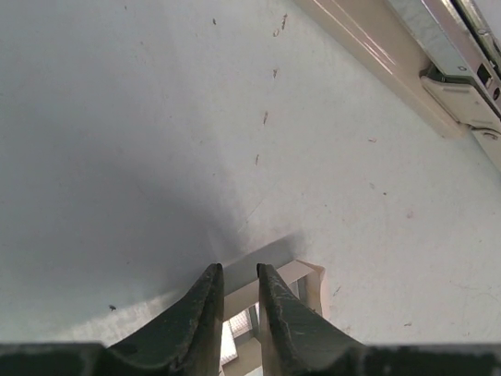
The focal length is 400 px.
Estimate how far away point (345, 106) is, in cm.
15.8
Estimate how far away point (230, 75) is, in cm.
12.9
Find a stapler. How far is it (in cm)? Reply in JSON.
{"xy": [424, 43], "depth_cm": 14.2}
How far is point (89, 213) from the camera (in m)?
0.12
